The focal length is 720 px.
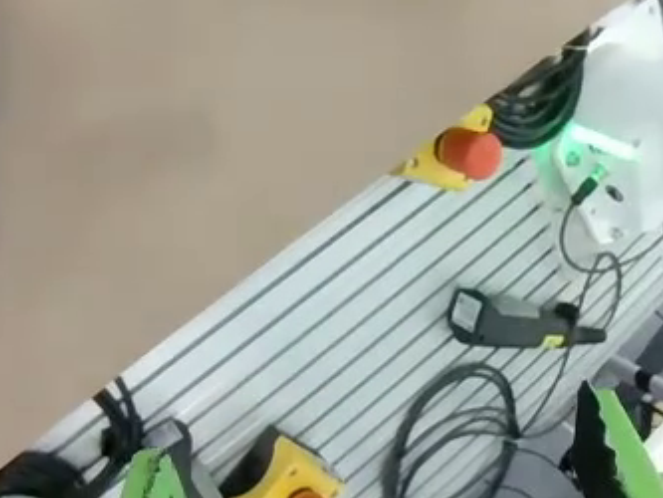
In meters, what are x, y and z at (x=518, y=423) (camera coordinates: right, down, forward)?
(0.224, 0.208, 0.828)

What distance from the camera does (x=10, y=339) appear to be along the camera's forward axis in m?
0.350

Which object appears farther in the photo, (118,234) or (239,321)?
(239,321)

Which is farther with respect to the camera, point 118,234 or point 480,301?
point 480,301

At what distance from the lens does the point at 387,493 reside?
74.1cm

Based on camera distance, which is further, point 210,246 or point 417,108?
point 417,108

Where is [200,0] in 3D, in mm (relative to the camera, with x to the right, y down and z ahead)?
(-66, -125, 346)

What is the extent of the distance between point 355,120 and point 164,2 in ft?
0.442

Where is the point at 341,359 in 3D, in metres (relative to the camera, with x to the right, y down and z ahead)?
(0.009, 0.101, 0.656)

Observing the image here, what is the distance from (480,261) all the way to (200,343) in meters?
0.295

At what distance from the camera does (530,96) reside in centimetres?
63.6

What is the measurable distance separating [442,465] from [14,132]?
0.616 metres

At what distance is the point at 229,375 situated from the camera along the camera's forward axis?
59.9cm

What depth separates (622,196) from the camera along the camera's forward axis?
0.700 metres

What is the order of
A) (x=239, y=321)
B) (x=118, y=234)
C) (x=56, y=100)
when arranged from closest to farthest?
(x=56, y=100), (x=118, y=234), (x=239, y=321)

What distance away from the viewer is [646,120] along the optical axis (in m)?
0.618

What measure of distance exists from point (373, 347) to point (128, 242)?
34.9cm

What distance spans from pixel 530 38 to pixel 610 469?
1.340ft

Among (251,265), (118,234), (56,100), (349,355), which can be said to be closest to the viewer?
(56,100)

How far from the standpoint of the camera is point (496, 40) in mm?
455

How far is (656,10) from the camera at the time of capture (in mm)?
718

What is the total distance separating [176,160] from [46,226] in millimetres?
75

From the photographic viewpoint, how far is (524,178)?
0.701 m
